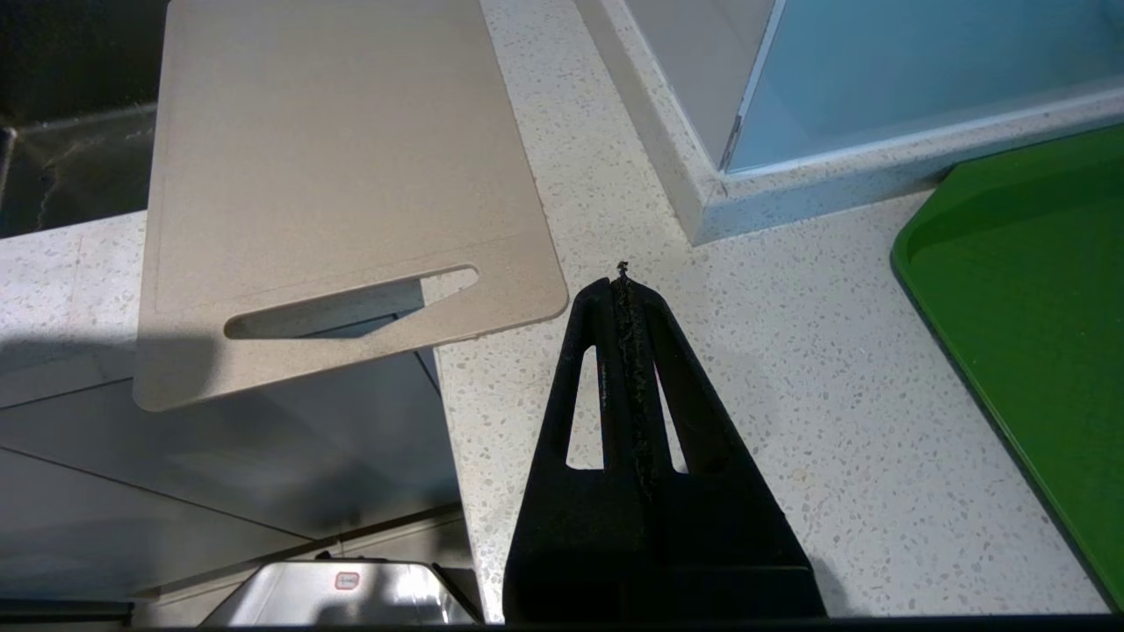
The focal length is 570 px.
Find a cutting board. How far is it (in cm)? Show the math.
Position in the image: (351, 175)
Edges: (147, 210), (516, 123)
Size in the image = √((516 - 147)² + (210 - 123)²) = 379 px
Real size ≈ 25.1 cm
Distance from the camera = focal length × real size / size in the image = 570 × 25.1 / 379 = 37.7 cm
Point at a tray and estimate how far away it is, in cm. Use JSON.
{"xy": [1027, 333], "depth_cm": 31.8}
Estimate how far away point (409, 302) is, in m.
0.345
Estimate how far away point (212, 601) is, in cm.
103.9
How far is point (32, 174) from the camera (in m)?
0.672
